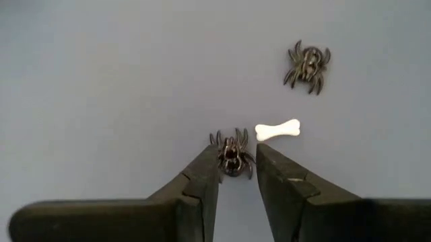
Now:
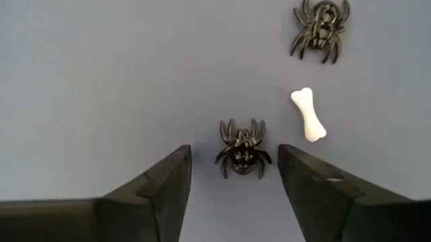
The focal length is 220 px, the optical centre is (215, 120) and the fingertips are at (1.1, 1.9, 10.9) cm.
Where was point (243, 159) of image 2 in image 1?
[233, 163]
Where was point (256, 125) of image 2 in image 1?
[240, 132]
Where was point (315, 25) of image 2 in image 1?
[304, 64]
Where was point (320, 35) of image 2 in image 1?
[307, 72]
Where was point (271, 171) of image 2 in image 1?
[255, 173]
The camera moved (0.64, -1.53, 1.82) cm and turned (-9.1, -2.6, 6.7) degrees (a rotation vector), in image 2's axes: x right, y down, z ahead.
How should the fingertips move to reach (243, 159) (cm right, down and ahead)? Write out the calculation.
Same point in image 1: (233, 163)
Lens distortion: small
With the camera's turn undone = (233, 163) rotated by (9.1, 2.6, -6.7) degrees = (246, 125)
Parallax in y = 125 - 159 = -34 px
Pixels from centre = 125 - 120 = 5 px
Depth = (focal length × move down - pixels from centre × move ahead) / parallax = (220 × (-1.53) - 5 × 1.82) / (-34) = (-336.6 - 9.1) / (-34) = -345.7 / (-34) = 10.2 cm
Right of the camera = (x - centre x) × depth / focal length = (243 - 215) × 10.2 / 220 = 1.3 cm
Down from the camera = (y - centre y) × depth / focal length = (159 - 120) × 10.2 / 220 = 1.8 cm
From the fingertips = (right, down, depth) - fingertips = (1.3, 1.8, 10.2) - (1.1, 1.9, 10.9) = (0.2, -0.1, -0.7) cm
Is that point where the fingertips would close? yes
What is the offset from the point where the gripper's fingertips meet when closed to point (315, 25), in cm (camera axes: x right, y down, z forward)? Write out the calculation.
Same point in image 1: (304, 64)
Lens distortion: small
With the camera's turn undone = (304, 64) rotated by (9.1, 2.6, -6.7) degrees = (312, 12)
Parallax in y = 12 - 25 = -13 px
Pixels from centre = 12 - 120 = -108 px
Depth = (focal length × move down - pixels from centre × move ahead) / parallax = (220 × (-1.53) - (-108) × 1.82) / (-13) = (-336.6 - (-196.56)) / (-13) = -140.04 / (-13) = 10.8 cm
Right of the camera = (x - centre x) × depth / focal length = (315 - 215) × 10.8 / 220 = 4.9 cm
Down from the camera = (y - centre y) × depth / focal length = (25 - 120) × 10.8 / 220 = -4.7 cm
From the fingertips = (right, down, depth) - fingertips = (4.9, -4.7, 10.8) - (1.1, 1.9, 10.9) = (3.8, -6.6, -0.1) cm
Is that point where the fingertips would close? no
